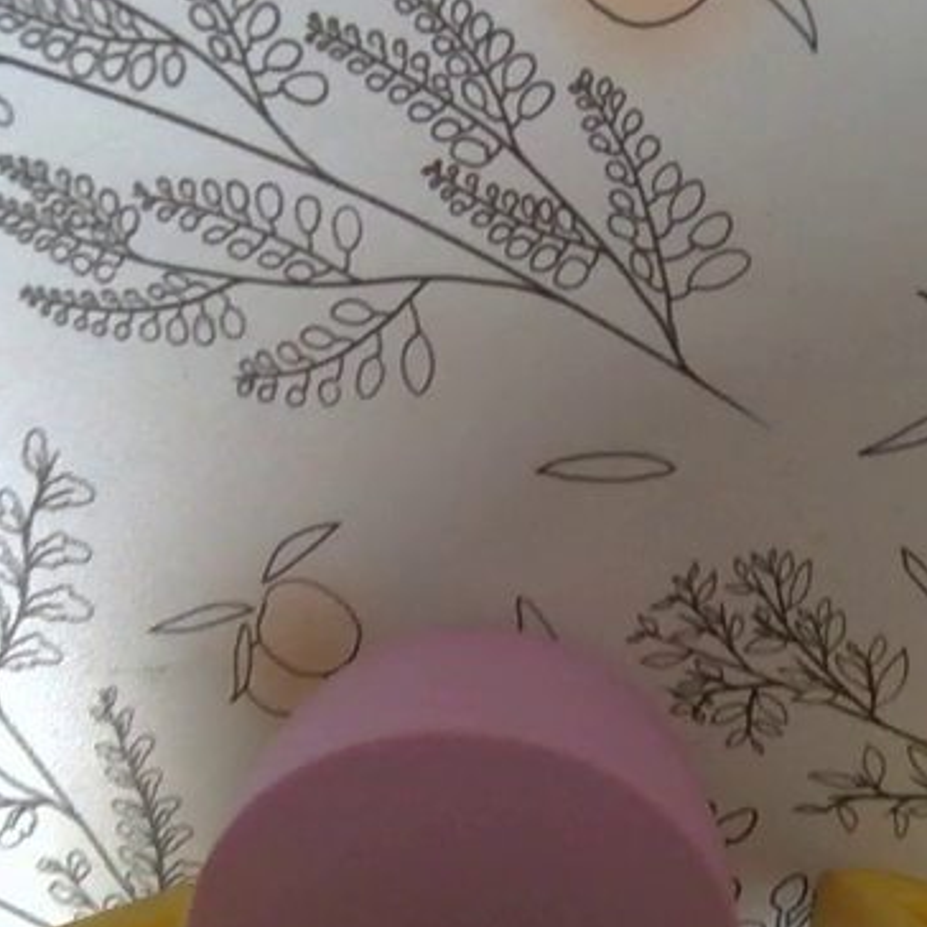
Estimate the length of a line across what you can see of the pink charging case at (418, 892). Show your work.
Actual span ≈ 3.7 cm
Edges: (197, 892), (732, 892)
Span in the image = 732 − 197 = 535 px
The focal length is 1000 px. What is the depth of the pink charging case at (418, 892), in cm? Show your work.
Distance = focal length × actual span ÷ span in the image = 1000 × 3.7 ÷ 535 = 6.9 cm
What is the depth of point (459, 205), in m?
0.08
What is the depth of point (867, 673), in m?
0.09
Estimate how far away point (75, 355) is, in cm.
8.1
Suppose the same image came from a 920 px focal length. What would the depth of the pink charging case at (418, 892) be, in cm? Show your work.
Distance = focal length × actual span ÷ span in the image = 920 × 3.7 ÷ 535 = 6.4 cm
